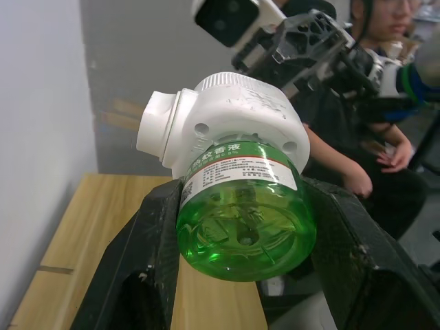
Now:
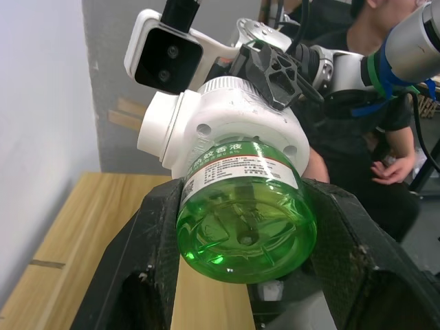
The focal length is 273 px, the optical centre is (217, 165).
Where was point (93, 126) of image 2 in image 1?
[91, 126]
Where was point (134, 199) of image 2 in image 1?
[137, 201]
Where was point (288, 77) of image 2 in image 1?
moved
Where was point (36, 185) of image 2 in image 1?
[40, 192]
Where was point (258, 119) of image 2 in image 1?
moved
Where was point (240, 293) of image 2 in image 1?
[247, 291]
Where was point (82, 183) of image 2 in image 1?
[84, 185]
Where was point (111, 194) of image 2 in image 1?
[113, 196]
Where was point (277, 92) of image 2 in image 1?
moved
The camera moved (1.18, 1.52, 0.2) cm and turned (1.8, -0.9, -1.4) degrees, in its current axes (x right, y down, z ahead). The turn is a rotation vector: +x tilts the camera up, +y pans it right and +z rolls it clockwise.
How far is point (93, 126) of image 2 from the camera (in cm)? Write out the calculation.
In image 1: (91, 126)
Lens distortion: small
Without the rotation = (91, 126) rotated by (-1.8, 0.9, 1.4) degrees = (98, 132)
Shift in y = 132 - 126 = 6 px, too small to triangulate
Depth ≈ 63.5 cm
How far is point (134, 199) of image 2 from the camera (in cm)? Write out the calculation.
In image 1: (137, 201)
Lens distortion: small
Without the rotation = (137, 201) rotated by (-1.8, 0.9, 1.4) degrees = (140, 208)
Shift in y = 208 - 199 = 9 px, too small to triangulate
Depth ≈ 51.1 cm
